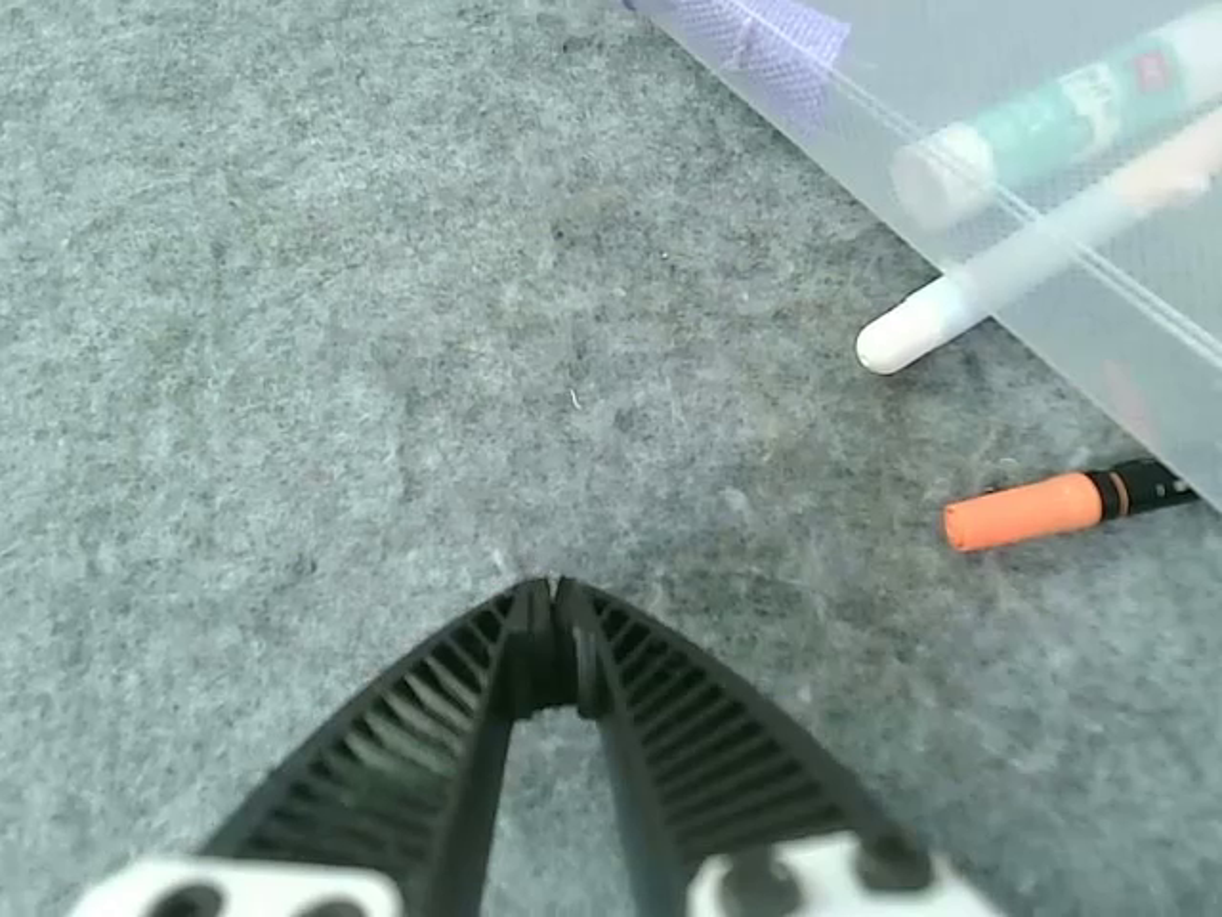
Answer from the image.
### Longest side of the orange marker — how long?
I'd guess 4.5 centimeters.

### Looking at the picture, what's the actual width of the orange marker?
1.0 centimeters

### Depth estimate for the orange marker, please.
Somewhere near 15.9 centimeters.

